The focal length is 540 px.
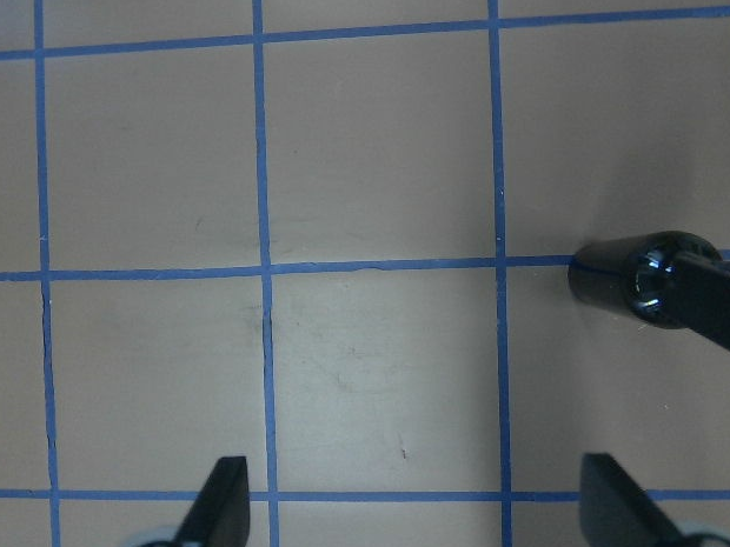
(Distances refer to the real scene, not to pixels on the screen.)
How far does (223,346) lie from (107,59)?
330mm

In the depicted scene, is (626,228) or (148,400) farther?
(148,400)

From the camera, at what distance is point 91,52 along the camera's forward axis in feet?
1.91

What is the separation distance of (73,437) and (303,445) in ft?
0.82

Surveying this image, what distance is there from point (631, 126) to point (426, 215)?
0.725ft

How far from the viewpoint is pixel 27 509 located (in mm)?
599

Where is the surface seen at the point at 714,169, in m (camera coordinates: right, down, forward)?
(0.345, -0.102, 0.532)

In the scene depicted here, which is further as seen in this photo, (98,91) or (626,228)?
(98,91)

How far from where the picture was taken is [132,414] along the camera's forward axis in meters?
0.59

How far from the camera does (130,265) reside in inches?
22.95

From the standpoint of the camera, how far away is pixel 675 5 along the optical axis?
530 mm

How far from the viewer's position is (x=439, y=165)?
55.4 centimetres

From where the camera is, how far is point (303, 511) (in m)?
0.57

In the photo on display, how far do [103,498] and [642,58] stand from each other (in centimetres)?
72.4

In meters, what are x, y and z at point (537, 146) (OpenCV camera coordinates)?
(0.174, -0.128, 0.546)

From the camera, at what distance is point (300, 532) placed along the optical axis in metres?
0.57

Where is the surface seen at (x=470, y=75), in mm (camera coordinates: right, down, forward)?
(107, -201, 549)

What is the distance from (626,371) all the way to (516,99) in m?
0.29

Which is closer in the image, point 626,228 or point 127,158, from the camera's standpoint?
point 626,228

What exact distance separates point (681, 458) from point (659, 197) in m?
0.26

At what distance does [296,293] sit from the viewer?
1.869 feet
